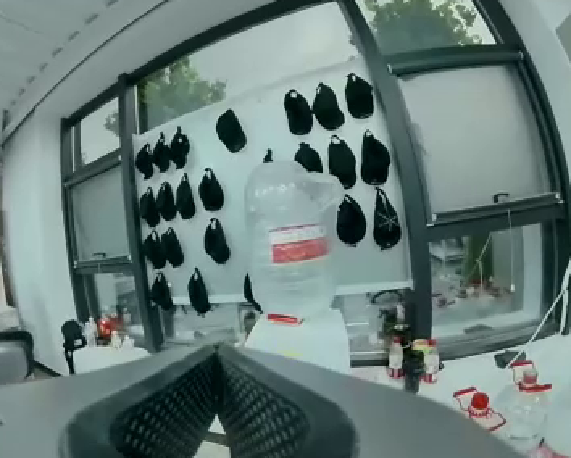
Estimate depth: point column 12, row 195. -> 61.2in
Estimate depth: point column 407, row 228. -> 47.0in
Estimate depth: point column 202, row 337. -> 60.1in
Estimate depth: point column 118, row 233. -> 61.0in
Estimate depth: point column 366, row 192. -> 49.9in
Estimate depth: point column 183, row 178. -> 57.6in
